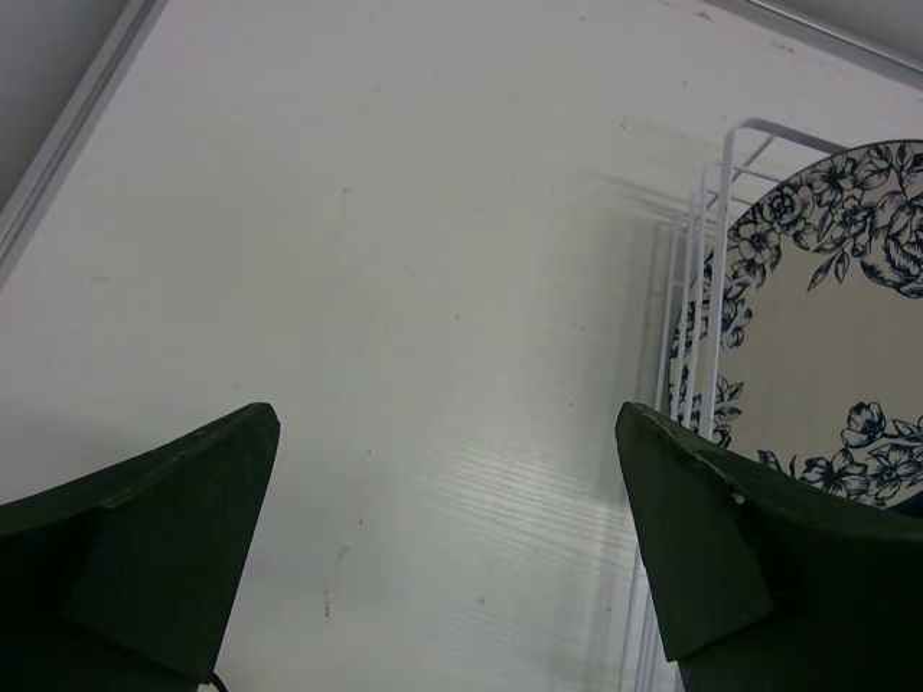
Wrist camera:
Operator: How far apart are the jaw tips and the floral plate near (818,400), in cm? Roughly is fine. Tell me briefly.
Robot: The floral plate is 24 cm away.
